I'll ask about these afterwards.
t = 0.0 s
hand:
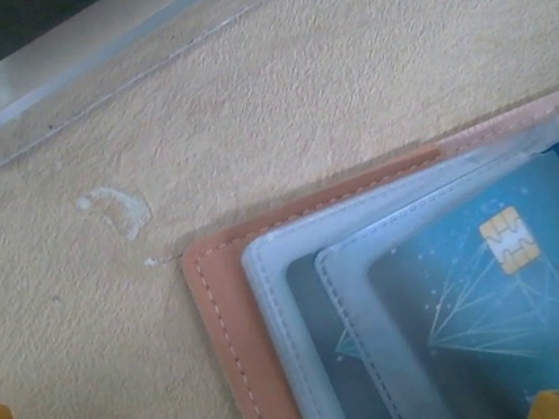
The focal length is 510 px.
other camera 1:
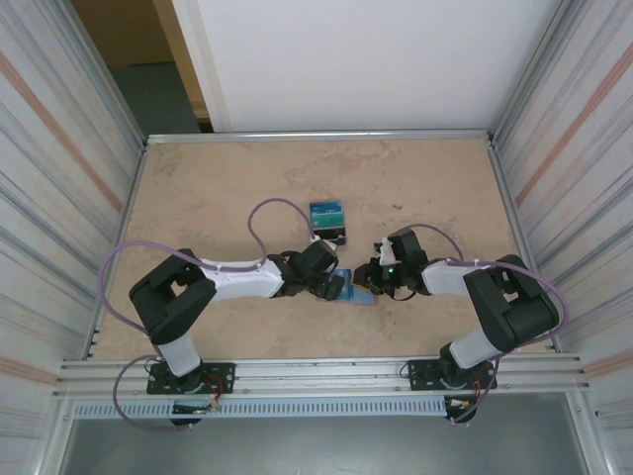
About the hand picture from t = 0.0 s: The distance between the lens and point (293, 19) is 11 centimeters.
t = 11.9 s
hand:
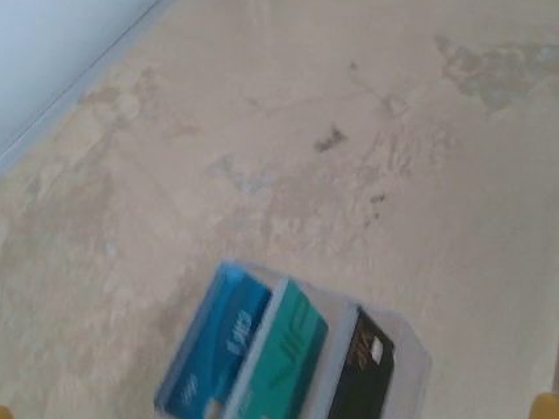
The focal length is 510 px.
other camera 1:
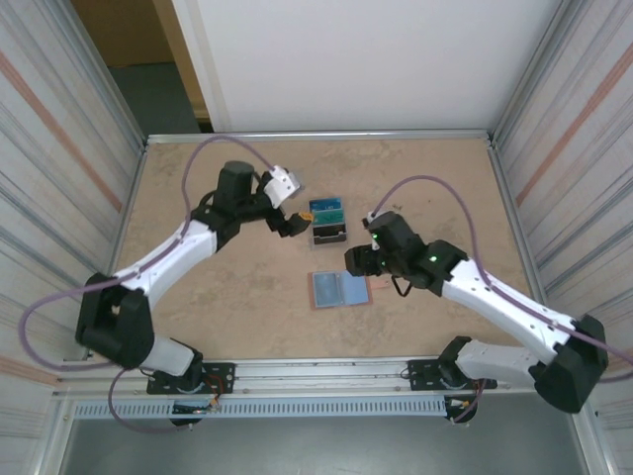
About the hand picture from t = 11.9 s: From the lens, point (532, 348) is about 30 centimeters away.
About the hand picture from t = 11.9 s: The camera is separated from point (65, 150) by 48 centimeters.
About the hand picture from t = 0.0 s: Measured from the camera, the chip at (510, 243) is 10 centimeters away.
